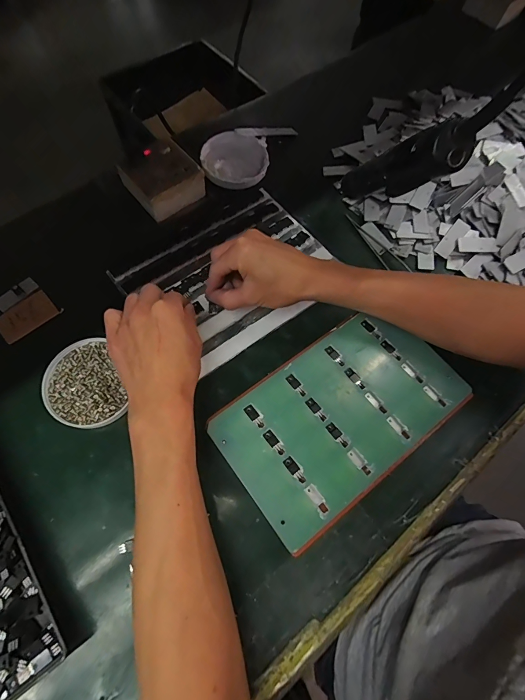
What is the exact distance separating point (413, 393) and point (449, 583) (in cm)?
21.2

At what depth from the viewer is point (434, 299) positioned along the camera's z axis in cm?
33.1

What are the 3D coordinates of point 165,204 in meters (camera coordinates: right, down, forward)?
(-0.133, -0.200, 0.466)

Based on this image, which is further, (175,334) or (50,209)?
(50,209)

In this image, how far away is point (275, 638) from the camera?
0.299m

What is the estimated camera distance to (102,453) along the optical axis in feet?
1.169

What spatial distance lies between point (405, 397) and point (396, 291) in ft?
0.369

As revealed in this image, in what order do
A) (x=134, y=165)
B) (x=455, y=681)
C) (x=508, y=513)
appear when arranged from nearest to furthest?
(x=455, y=681) → (x=134, y=165) → (x=508, y=513)

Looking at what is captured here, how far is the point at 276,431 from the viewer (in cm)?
34.4

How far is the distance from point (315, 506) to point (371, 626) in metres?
0.236

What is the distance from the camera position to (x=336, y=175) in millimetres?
517

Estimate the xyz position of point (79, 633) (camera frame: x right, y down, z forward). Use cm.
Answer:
(-15.5, 24.0, 28.7)

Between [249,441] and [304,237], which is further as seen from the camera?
[304,237]

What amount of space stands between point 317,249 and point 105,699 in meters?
0.503

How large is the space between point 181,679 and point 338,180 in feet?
1.878

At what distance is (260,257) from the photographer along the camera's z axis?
33.8 centimetres

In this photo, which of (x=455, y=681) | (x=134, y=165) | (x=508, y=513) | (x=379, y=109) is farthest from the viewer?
(x=508, y=513)

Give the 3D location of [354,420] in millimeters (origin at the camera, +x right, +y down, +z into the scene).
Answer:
(94, 71, 352)

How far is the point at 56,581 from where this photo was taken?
0.298 meters

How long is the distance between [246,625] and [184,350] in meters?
0.250

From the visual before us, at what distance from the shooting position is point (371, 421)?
352mm

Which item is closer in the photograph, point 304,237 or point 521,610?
point 521,610

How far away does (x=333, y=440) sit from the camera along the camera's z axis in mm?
341
